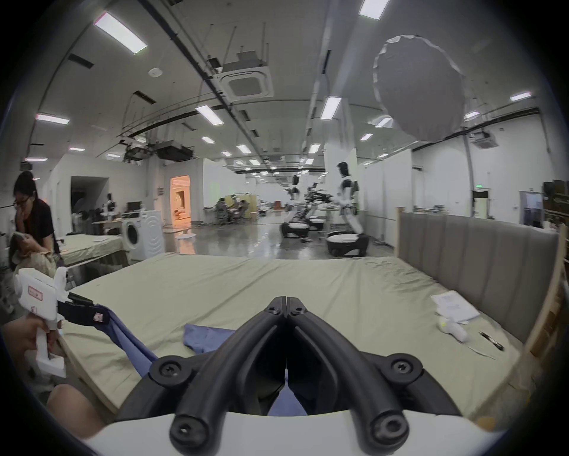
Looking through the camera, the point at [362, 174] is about 423.9 centimeters away.
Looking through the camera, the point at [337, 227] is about 535.0 centimeters away.
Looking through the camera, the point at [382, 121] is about 617.3 centimeters away.
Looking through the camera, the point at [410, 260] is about 90.0 centimeters away.
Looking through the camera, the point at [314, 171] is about 807.0 centimeters away.
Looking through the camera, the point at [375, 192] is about 359.7 centimeters away.
